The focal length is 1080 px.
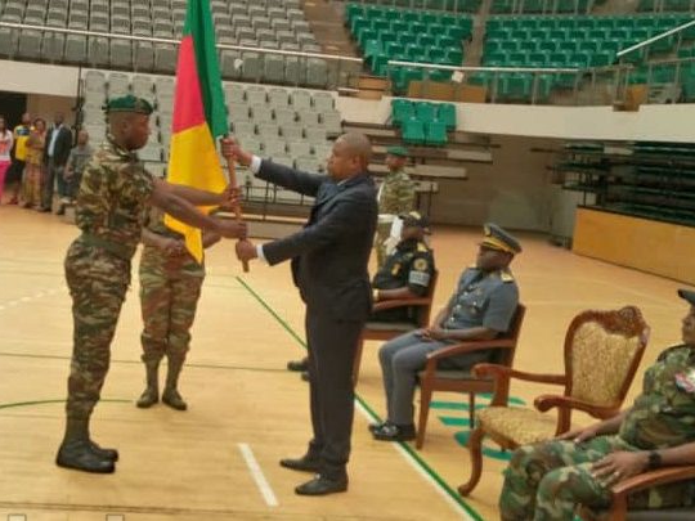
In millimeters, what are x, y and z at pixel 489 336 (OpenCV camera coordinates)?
(790, 422, 6003)

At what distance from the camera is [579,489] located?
13.0 feet

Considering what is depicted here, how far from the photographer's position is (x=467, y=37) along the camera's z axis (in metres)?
24.1

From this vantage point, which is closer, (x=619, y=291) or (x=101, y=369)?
(x=101, y=369)

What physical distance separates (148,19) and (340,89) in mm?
4073

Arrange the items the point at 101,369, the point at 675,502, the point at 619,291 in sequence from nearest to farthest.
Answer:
the point at 675,502, the point at 101,369, the point at 619,291

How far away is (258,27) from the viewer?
21.8 meters

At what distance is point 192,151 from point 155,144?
1233 cm

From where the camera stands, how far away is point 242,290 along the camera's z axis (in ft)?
37.3

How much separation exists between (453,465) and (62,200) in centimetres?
1256

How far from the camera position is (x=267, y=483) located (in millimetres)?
5195

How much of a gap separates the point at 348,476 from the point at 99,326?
4.70 ft

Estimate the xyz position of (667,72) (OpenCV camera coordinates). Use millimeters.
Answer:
(4724, -2777, 16021)

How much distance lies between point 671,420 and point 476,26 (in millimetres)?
21793

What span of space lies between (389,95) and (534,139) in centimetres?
398

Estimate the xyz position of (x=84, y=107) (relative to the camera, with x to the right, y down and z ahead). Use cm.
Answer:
(-442, -258, 1797)

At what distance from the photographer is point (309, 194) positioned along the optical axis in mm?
5723

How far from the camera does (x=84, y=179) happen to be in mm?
5028

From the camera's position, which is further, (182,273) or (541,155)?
(541,155)

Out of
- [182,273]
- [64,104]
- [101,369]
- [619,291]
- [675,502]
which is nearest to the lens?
[675,502]

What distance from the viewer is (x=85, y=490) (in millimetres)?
4822

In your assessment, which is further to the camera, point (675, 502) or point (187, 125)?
point (187, 125)

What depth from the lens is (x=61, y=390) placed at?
21.4 ft
